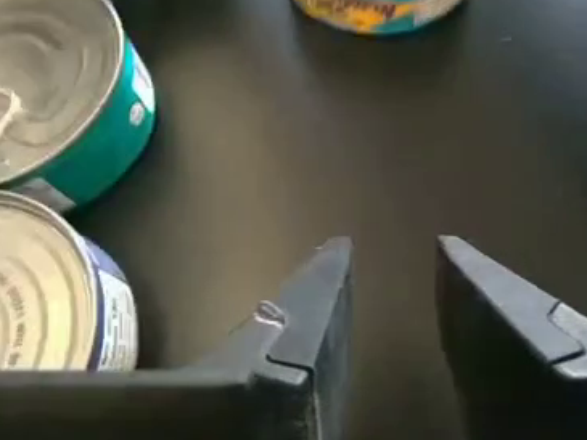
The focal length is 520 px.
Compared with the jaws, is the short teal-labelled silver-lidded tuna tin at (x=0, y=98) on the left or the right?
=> Left
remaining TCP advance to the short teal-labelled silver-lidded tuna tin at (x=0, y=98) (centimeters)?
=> ~7cm
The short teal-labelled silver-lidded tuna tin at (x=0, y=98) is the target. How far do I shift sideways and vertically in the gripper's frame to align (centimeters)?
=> 12cm left, 2cm up
